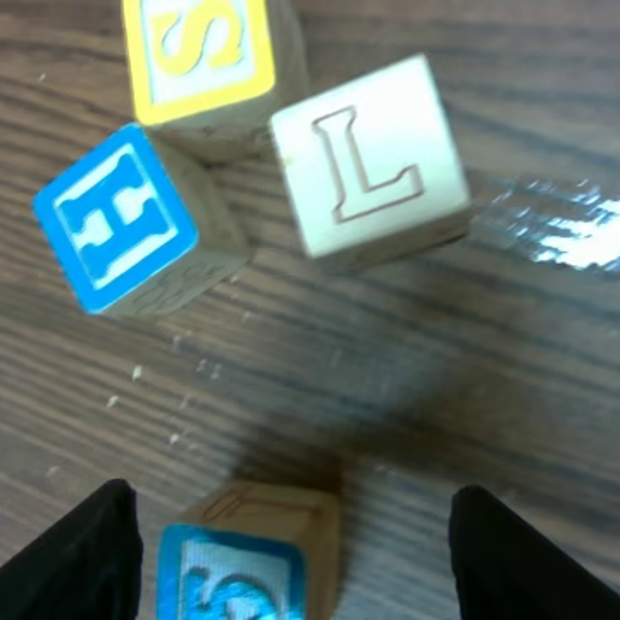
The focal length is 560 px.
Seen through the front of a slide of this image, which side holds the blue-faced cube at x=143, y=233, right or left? left
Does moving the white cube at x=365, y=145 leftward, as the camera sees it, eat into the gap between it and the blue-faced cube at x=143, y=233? yes
